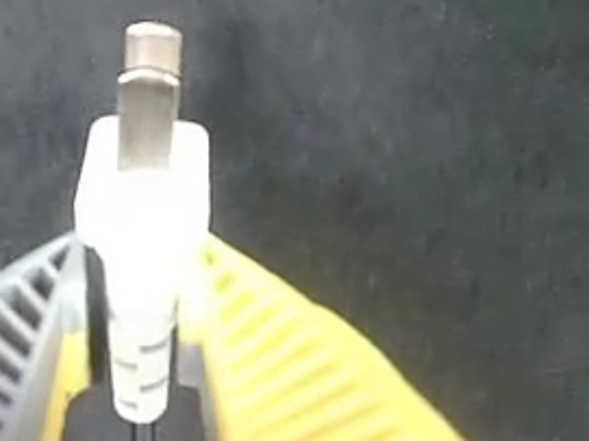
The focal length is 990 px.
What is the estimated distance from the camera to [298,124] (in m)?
0.15

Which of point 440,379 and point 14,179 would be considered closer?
point 14,179

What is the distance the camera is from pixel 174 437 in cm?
18.5

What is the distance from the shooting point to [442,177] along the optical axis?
160 mm

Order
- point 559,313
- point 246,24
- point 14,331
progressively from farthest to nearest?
point 559,313, point 246,24, point 14,331

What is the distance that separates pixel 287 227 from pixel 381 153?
0.02 m

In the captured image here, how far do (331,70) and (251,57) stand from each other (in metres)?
0.01

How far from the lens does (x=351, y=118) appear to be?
15.2 centimetres

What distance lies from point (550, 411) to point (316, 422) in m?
0.10

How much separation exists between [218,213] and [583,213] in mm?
58

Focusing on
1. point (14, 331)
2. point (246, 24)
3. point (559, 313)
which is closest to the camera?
point (14, 331)

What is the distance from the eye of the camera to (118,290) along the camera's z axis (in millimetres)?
121

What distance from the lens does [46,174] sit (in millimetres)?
152

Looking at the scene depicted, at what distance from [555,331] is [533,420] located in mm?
20

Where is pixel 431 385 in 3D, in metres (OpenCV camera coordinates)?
(0.024, 0.029, 0.185)

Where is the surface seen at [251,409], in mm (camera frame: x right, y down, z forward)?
(-4, 18, 100)

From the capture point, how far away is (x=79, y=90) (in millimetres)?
145

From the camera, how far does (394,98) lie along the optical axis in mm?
151

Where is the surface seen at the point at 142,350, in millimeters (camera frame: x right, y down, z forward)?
(-20, 17, 129)

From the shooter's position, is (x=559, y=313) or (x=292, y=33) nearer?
(x=292, y=33)

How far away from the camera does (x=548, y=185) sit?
16.3cm

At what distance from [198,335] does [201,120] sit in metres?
0.05
